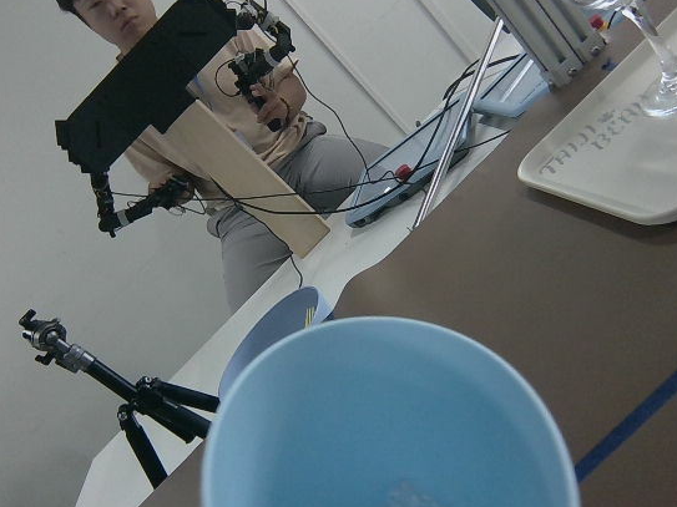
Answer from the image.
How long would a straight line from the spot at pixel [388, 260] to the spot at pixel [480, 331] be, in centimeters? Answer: About 22.7 centimeters
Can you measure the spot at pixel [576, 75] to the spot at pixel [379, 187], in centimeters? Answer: About 53.3 centimeters
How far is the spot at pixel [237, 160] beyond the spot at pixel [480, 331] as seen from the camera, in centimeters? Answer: About 75.5 centimeters
